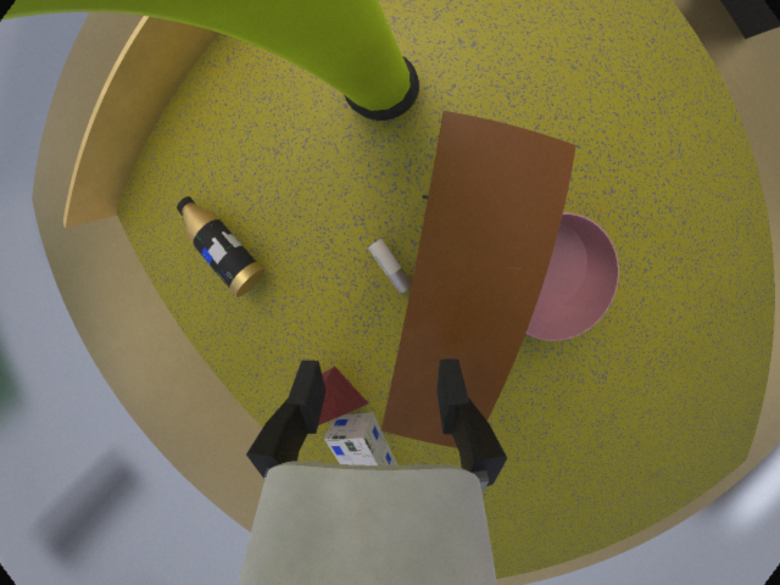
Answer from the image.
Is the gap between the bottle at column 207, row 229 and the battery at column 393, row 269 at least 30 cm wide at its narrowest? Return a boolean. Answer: False
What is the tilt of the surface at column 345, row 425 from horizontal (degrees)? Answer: 90°.
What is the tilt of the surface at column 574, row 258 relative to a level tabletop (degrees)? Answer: 0°.
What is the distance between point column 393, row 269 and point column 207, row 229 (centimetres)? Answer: 27 cm.
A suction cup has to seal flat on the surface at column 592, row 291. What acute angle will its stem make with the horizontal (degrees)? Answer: 15°.
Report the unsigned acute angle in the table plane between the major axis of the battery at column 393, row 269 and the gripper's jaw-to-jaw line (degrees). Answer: 57°.
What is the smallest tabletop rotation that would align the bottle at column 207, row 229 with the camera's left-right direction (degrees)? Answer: 45°.
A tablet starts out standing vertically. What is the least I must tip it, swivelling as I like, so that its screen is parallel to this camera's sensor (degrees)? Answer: 67°.
